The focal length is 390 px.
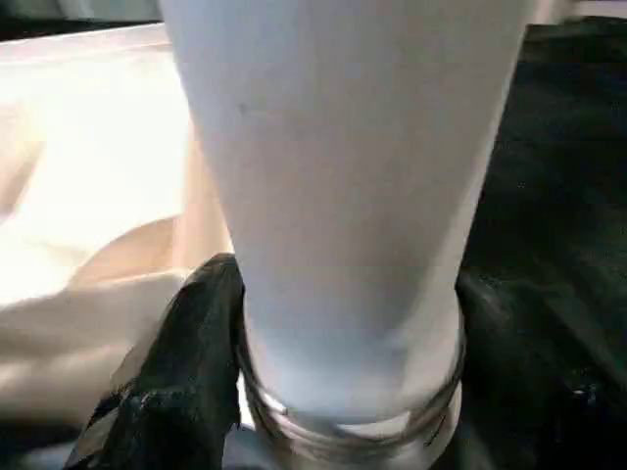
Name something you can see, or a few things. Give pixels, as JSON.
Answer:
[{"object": "ribbed threaded collar", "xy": [342, 420]}]

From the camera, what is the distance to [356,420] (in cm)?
7.9
